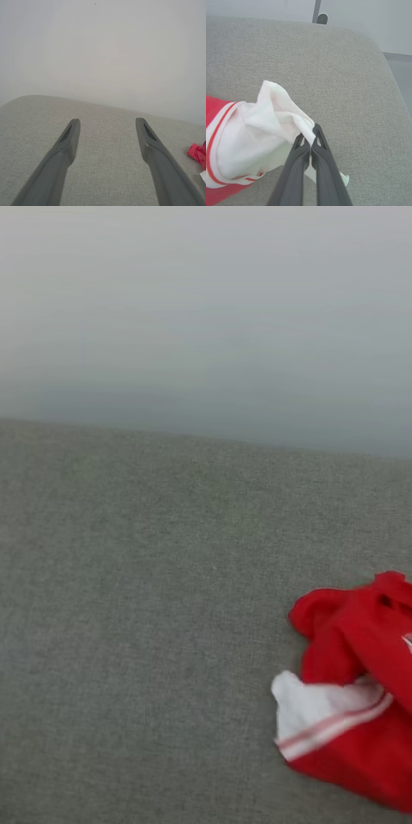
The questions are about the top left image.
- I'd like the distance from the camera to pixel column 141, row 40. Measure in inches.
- 23.8 in from the camera.
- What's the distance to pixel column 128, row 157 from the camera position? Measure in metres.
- Looks like 0.296 m.
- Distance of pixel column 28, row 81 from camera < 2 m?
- Yep
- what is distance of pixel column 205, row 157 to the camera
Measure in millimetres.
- Roughly 292 mm from the viewpoint.
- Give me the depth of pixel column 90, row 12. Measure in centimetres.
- That's 57.6 cm.
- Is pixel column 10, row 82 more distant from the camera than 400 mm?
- Yep
